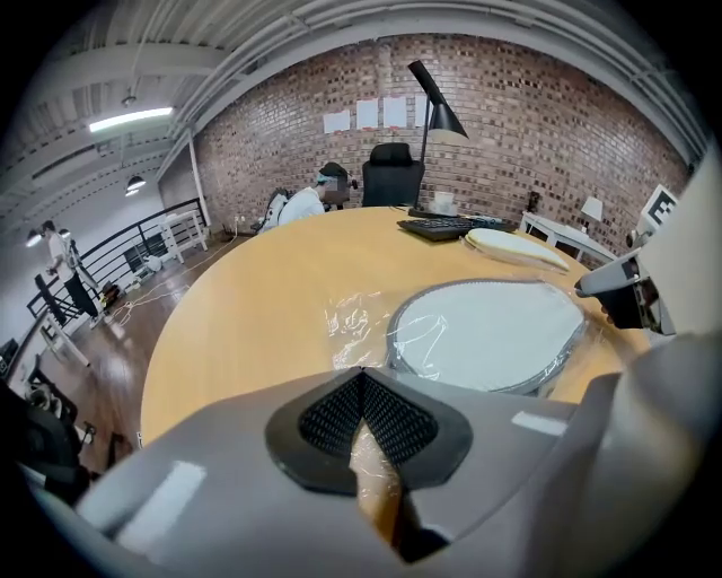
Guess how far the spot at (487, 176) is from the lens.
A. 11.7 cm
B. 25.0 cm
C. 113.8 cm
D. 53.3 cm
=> C. 113.8 cm
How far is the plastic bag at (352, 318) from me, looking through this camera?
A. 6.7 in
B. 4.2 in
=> A. 6.7 in
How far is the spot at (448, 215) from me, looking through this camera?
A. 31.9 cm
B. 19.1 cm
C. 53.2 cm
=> C. 53.2 cm
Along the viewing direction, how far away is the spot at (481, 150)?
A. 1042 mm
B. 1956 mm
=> A. 1042 mm
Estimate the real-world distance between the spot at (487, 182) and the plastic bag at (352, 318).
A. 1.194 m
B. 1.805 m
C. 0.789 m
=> B. 1.805 m
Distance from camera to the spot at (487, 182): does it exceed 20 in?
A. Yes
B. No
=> A. Yes
